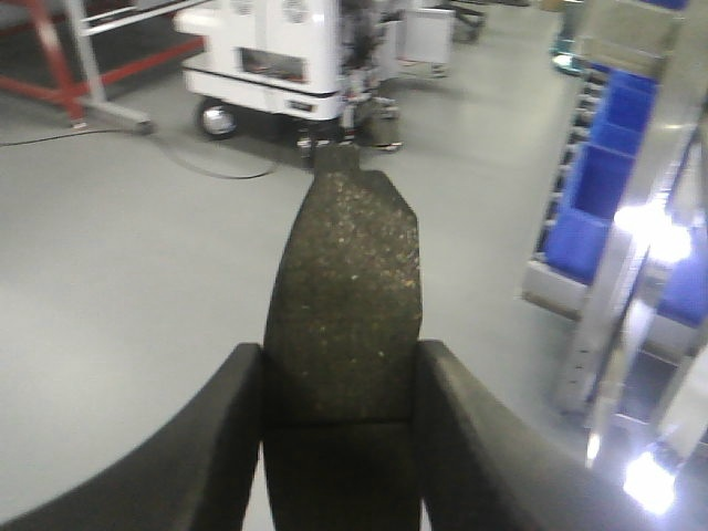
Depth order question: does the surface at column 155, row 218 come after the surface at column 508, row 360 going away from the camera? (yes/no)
yes

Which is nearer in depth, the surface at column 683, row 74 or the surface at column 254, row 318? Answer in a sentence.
In the comparison between the surface at column 683, row 74 and the surface at column 254, row 318, the closer to the camera is the surface at column 683, row 74.

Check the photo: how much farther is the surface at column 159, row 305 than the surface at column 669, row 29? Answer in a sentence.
The surface at column 159, row 305 is farther from the camera than the surface at column 669, row 29 by 0.76 m.

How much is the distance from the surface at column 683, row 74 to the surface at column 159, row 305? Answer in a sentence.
Measured point to point, the surface at column 683, row 74 and the surface at column 159, row 305 are 1.36 m apart.

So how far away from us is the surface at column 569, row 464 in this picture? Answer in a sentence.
Looking through the camera, the surface at column 569, row 464 is about 0.08 m away.

